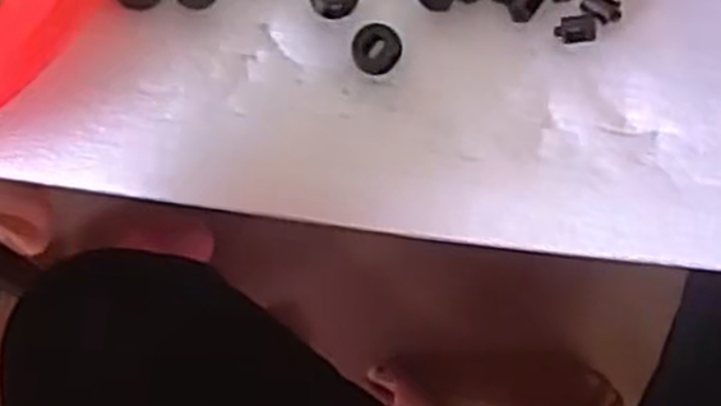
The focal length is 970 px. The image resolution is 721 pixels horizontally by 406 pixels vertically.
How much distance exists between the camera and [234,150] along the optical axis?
0.35 metres

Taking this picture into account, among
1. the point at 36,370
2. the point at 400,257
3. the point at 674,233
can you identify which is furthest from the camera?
the point at 400,257

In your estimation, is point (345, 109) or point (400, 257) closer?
point (345, 109)

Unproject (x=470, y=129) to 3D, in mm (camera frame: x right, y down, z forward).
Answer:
(39, -26, 342)

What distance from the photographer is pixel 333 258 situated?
1095mm

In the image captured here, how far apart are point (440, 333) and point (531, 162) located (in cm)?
79.9

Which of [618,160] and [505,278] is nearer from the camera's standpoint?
[618,160]

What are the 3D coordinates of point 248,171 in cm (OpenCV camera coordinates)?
(-4.0, -1.1, 34.7)

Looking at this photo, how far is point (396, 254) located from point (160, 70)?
777mm

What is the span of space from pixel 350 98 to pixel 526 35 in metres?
0.07

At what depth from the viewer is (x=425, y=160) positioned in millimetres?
341

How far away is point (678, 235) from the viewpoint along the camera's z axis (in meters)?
0.33

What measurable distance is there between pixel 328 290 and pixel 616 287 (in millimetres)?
332

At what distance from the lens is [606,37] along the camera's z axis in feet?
1.14

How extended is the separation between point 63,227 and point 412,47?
29.66 inches

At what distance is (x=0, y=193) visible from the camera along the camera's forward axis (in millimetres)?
789

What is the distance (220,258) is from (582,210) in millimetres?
784

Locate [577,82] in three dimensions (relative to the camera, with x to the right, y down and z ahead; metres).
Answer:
(0.078, -0.043, 0.345)

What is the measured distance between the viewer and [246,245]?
106.7cm

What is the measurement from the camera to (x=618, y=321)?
1.09m

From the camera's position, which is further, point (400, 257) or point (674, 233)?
point (400, 257)

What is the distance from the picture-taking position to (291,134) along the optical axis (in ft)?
1.15

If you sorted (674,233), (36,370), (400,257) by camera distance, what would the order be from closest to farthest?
(674,233) → (36,370) → (400,257)
